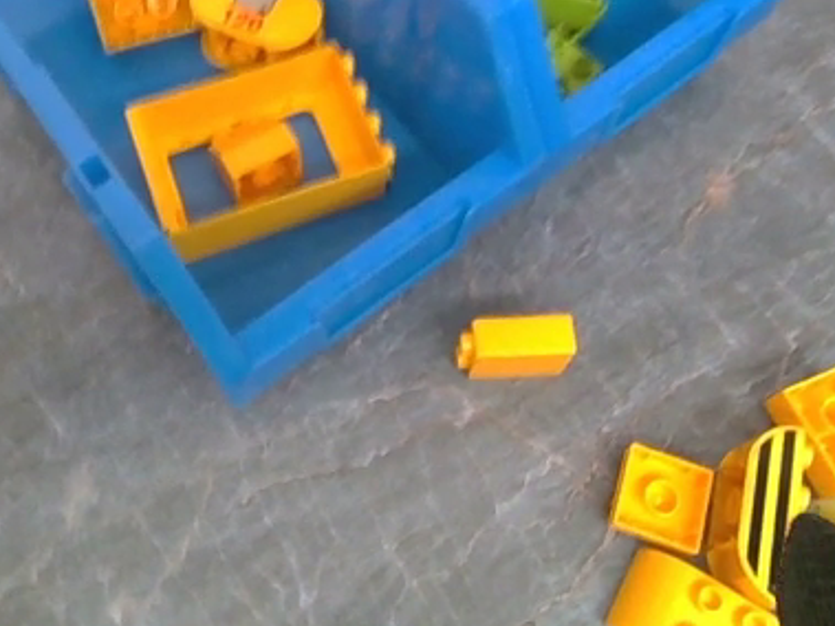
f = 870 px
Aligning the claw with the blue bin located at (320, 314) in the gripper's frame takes 1.5 cm left and 9.6 cm down.
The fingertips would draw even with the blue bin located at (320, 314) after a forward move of 19.6 cm.
